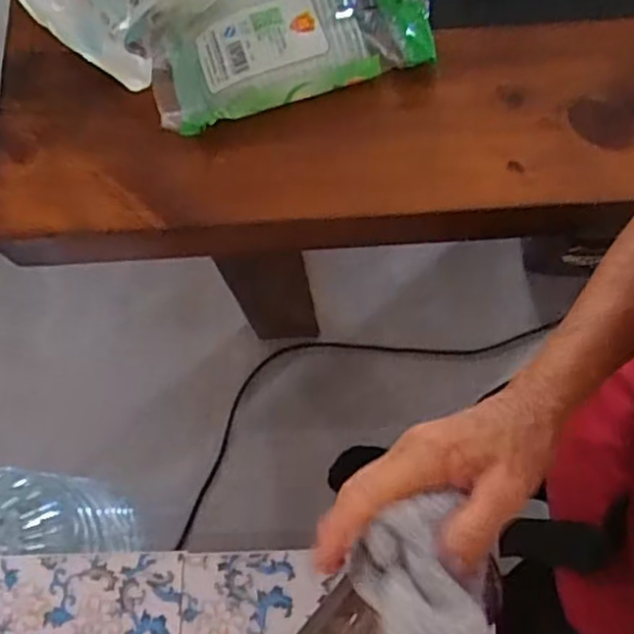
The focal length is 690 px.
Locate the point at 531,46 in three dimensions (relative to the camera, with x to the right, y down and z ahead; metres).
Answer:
(0.196, -0.247, 0.618)

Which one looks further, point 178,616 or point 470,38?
point 178,616

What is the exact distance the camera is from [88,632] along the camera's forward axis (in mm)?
670

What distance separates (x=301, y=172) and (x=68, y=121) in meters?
0.21

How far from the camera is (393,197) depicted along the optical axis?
594 millimetres

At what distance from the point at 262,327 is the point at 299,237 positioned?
0.67 meters

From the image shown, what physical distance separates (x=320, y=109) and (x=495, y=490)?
15.42 inches

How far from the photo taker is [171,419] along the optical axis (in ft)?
4.06

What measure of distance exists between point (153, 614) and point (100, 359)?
0.83m

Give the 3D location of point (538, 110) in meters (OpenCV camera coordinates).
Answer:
(0.200, -0.186, 0.611)

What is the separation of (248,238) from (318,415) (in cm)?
71.8

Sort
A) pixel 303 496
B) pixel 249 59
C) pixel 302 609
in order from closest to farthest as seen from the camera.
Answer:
pixel 249 59, pixel 302 609, pixel 303 496

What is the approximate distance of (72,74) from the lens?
607 millimetres

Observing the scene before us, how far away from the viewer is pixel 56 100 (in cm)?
61.4

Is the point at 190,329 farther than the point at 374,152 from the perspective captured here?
Yes

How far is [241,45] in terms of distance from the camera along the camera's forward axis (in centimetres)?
58.3

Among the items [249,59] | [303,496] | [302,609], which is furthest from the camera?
[303,496]

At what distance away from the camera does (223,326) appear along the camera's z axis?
135.2cm

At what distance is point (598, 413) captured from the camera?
17.87 inches

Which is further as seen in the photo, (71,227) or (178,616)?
(178,616)

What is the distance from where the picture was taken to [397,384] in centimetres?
129.8

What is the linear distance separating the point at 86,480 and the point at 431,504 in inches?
36.96

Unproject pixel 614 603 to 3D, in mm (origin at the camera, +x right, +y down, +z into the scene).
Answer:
(196, 188, 448)
